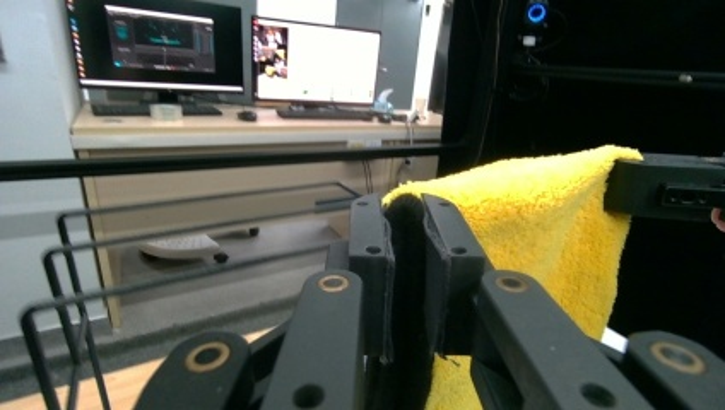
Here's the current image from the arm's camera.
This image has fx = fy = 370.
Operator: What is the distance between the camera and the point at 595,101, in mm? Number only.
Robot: 1250
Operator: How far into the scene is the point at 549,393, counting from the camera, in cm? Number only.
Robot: 4.0
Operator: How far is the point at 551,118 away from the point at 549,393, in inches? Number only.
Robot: 61.4
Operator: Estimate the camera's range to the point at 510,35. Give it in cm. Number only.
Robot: 137.3
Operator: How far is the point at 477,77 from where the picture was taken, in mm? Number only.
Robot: 1430
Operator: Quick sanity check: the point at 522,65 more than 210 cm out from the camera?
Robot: No
